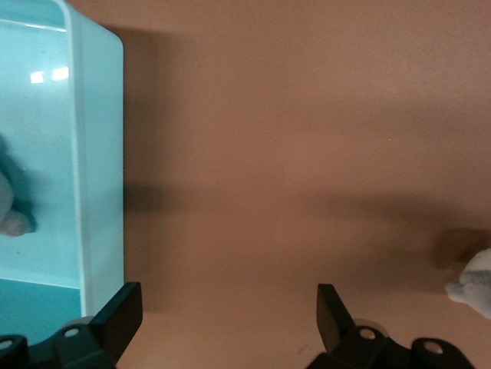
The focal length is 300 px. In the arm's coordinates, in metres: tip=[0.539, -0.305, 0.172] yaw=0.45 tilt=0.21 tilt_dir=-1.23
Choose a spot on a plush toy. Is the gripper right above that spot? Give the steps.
Plush toy: pixel (14, 223)
Going straight down, the gripper lands at: (241, 198)
Offset right in the picture ~ -0.260 m
Offset up in the picture ~ -0.023 m
Picture right, in the arm's axes = (cos(yaw), sin(yaw)) = (cos(0.45), sin(0.45)) = (0.900, 0.435)
Picture up, in the arm's axes = (-sin(yaw), cos(yaw)) = (-0.435, 0.900)
Move = offset right * picture right + offset up * picture up = -0.260 * (0.900, 0.435) + (-0.023) * (-0.435, 0.900) = (-0.224, -0.134) m
Target = tip + move = (0.539, -0.305) + (-0.224, -0.134) = (0.315, -0.439) m
Length of the move = sqrt((-0.224)**2 + (-0.134)**2) = 0.261 m
Lined up (within 0.02 m)? 0.261 >= 0.02, so no
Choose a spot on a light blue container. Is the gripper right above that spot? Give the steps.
Light blue container: pixel (36, 272)
Going straight down, the gripper lands at: (241, 198)
Offset right in the picture ~ -0.263 m
Offset up in the picture ~ -0.097 m
Picture right, in the arm's axes = (cos(yaw), sin(yaw)) = (cos(0.45), sin(0.45)) = (0.900, 0.435)
Picture up, in the arm's axes = (-sin(yaw), cos(yaw)) = (-0.435, 0.900)
Move = offset right * picture right + offset up * picture up = -0.263 * (0.900, 0.435) + (-0.097) * (-0.435, 0.900) = (-0.195, -0.202) m
Target = tip + move = (0.539, -0.305) + (-0.195, -0.202) = (0.344, -0.507) m
Length of the move = sqrt((-0.195)**2 + (-0.202)**2) = 0.281 m
Lined up (within 0.02 m)? 0.281 >= 0.02, so no
